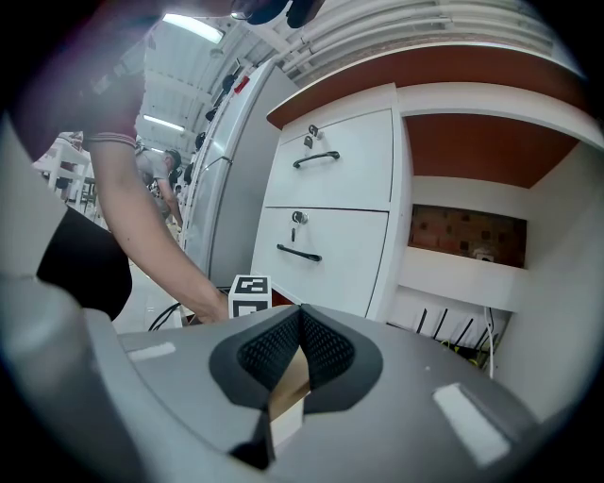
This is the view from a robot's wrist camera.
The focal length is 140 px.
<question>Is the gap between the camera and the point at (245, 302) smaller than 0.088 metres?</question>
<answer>No</answer>
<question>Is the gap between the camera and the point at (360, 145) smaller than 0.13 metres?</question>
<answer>No</answer>
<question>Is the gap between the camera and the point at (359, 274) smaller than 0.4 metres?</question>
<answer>Yes</answer>
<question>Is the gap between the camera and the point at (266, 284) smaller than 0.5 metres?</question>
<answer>Yes</answer>
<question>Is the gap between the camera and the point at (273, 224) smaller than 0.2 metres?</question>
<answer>No</answer>
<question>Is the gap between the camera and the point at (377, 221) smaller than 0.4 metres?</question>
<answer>Yes</answer>
